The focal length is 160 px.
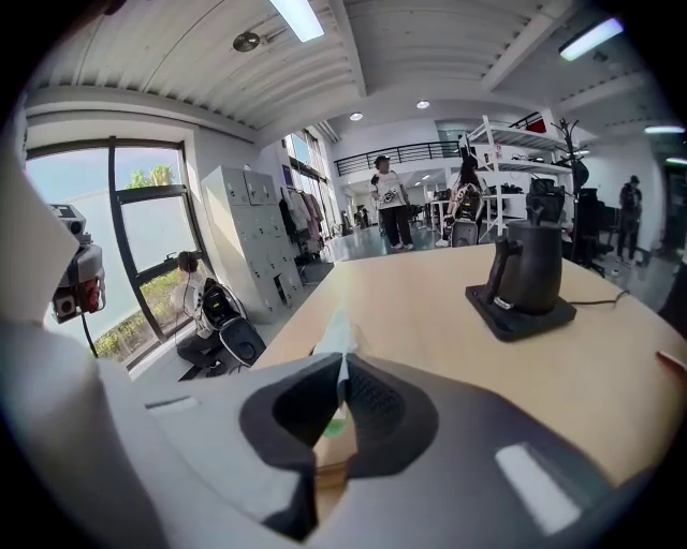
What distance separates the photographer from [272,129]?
78.74 inches

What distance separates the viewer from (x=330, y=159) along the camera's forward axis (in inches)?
197.28

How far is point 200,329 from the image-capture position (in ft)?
3.341

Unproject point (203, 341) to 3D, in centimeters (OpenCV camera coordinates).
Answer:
(-119.6, 57.8, 105.2)

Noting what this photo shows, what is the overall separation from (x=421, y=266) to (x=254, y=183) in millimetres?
2072

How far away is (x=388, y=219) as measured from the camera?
2560 millimetres

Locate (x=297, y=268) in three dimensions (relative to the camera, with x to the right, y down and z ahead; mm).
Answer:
(-849, -85, 2858)

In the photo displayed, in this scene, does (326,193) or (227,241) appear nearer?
(227,241)

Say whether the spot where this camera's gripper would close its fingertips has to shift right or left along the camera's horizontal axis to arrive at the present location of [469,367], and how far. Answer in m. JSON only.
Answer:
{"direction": "right", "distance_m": 0.192}

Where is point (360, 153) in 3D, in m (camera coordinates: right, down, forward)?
(0.521, -4.096, 4.801)

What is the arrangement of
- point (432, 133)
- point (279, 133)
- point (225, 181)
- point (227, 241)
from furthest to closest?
point (432, 133) → point (279, 133) → point (227, 241) → point (225, 181)

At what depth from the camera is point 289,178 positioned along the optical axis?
3195 millimetres

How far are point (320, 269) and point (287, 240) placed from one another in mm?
805

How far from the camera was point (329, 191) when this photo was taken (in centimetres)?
505.2

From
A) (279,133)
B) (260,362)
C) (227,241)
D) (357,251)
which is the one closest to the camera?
(260,362)

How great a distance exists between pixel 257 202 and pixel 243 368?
70.93 inches

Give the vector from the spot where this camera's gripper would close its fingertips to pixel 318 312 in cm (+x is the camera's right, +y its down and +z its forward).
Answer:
(-6.7, 5.7, 33.6)

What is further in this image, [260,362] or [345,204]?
[345,204]

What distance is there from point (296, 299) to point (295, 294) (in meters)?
0.081

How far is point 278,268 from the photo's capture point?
204.1 centimetres

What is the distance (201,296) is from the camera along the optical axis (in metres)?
1.003

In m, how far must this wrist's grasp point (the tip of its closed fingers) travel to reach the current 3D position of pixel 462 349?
0.241

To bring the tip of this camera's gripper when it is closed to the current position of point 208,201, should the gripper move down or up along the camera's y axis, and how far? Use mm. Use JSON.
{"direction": "up", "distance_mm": 850}

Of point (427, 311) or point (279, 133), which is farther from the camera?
point (279, 133)

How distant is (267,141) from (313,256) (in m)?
2.375

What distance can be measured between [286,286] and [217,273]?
2.969ft

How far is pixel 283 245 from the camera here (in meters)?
2.202
